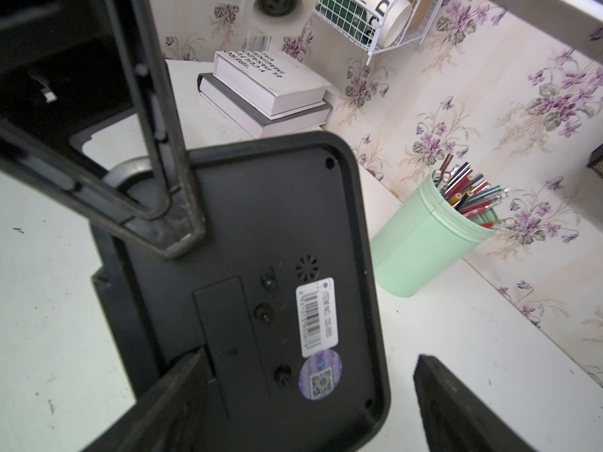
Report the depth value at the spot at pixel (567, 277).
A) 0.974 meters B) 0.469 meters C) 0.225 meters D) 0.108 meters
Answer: B
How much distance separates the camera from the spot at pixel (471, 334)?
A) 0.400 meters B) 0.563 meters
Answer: A
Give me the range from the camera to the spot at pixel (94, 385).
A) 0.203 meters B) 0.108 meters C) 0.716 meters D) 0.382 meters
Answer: A
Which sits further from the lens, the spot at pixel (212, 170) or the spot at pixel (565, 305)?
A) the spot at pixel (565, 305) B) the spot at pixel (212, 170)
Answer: A
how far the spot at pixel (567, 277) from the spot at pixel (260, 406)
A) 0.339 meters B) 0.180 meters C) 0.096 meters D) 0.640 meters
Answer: D
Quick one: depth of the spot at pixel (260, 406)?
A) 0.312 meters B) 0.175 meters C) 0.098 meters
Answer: C
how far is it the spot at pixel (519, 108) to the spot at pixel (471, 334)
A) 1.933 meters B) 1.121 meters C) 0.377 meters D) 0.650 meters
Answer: C
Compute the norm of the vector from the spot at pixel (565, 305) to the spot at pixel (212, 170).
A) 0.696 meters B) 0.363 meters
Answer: A
